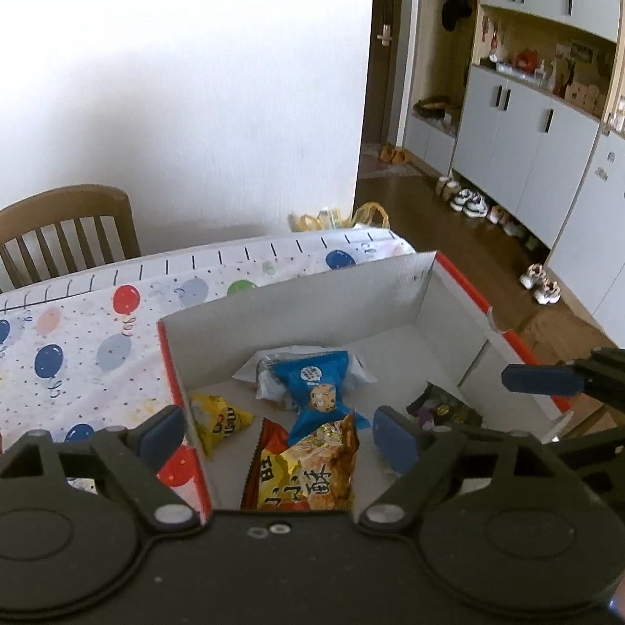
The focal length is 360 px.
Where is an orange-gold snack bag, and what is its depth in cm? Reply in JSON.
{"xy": [307, 471], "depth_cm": 22.8}
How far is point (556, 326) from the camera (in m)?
0.398
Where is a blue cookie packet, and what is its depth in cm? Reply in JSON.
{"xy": [315, 390], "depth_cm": 28.4}
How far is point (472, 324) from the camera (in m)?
0.298
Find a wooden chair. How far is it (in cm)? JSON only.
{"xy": [55, 206], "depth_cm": 60.7}
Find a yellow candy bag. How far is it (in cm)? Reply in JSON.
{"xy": [217, 423], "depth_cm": 28.2}
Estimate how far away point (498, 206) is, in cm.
183.5
